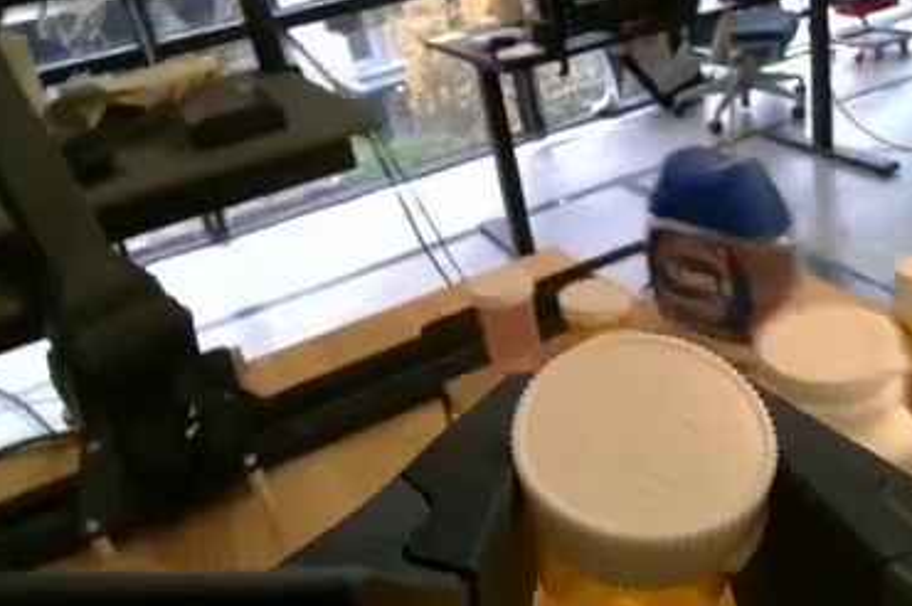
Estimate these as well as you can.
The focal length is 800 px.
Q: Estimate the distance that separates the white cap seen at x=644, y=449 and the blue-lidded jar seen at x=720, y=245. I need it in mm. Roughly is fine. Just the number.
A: 258
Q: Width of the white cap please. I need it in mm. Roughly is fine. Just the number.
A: 25
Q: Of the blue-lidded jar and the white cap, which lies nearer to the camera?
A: white cap
